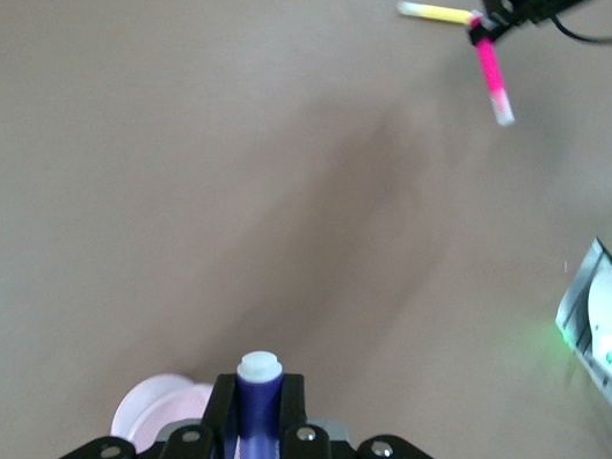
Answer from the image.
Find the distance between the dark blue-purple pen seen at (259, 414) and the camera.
about 14.3 cm
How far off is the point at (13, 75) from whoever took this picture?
about 36.2 cm
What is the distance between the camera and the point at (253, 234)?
about 44.5 cm
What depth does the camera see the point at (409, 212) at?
about 55.3 cm
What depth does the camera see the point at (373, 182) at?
about 53.2 cm
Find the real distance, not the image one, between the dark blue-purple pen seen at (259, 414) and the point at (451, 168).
about 52.3 cm
